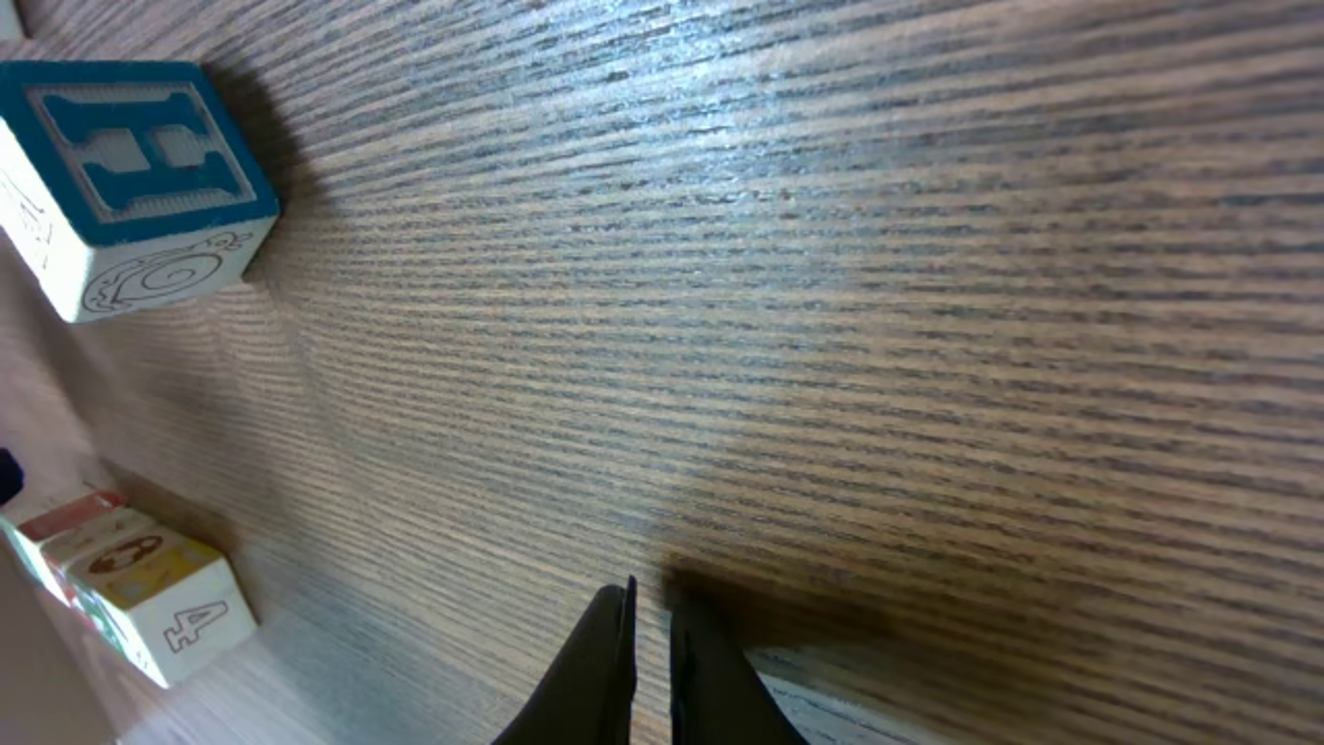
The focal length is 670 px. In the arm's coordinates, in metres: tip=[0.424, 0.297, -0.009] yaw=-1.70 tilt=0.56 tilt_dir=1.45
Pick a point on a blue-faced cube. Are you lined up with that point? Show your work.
Blue-faced cube: at (139, 207)
Where the gripper would land: (670, 597)
Gap right in the picture ≈ -0.083 m
Gap up in the picture ≈ 0.051 m
Picture right, in the arm's axes = (cos(yaw), sin(yaw)) = (cos(-1.70), sin(-1.70)) = (-0.129, -0.992)
Picture up, in the arm's axes = (-sin(yaw), cos(yaw)) = (0.992, -0.129)
Move = gap right × picture right + gap up × picture up = -0.083 × (-0.129, -0.992) + 0.051 × (0.992, -0.129) = (0.061, 0.076) m
Goal = tip + move = (0.424, 0.297) + (0.061, 0.076) = (0.485, 0.373) m
Length of the move = √(0.061² + 0.076²) = 0.097 m
Lined up (within 0.02 m)? 0.097 ≥ 0.02, so no
